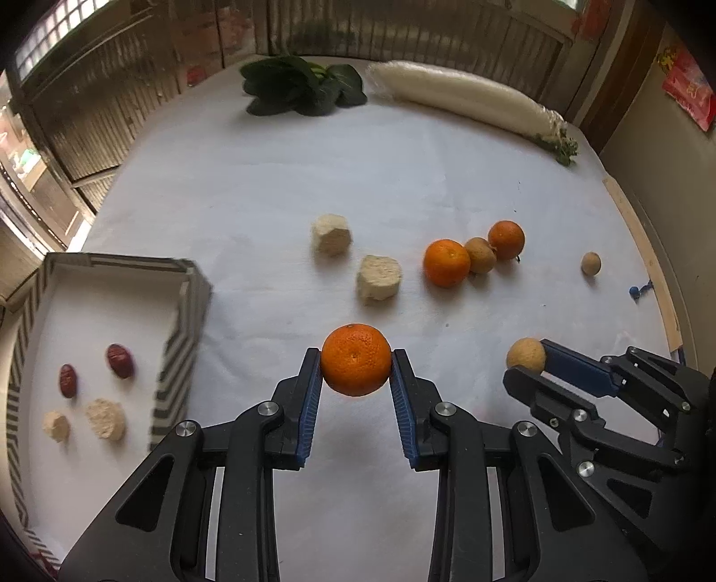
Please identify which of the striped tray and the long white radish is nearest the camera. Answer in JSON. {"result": "striped tray"}
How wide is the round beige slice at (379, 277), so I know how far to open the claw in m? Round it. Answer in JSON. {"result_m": 0.03}
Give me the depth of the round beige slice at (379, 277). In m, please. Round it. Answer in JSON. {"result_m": 0.17}
